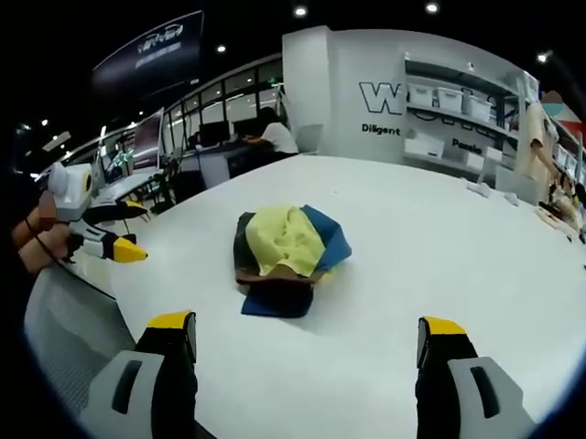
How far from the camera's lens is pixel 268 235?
0.873 feet

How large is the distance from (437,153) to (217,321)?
2406mm

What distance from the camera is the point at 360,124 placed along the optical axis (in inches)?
90.62

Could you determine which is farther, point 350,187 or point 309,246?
point 350,187

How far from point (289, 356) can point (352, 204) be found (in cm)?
39.9

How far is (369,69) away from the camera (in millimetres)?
1823

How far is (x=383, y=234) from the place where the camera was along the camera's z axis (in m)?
0.36

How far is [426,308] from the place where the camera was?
205 millimetres

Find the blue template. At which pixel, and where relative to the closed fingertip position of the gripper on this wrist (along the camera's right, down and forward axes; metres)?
[331, 240], offset (0.025, -0.041, 0.125)

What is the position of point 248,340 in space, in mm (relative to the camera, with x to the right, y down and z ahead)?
(-63, 128, 189)

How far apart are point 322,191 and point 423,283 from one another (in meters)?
0.41

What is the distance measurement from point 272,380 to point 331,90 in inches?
110.21

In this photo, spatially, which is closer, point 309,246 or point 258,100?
point 309,246

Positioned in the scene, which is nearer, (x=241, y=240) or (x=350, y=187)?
(x=241, y=240)

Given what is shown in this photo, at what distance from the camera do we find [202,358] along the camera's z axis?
0.530 feet

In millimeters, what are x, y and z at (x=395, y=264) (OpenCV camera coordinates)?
(148, 58, 286)

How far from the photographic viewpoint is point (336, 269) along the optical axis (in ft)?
0.95

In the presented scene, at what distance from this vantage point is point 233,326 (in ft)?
0.67
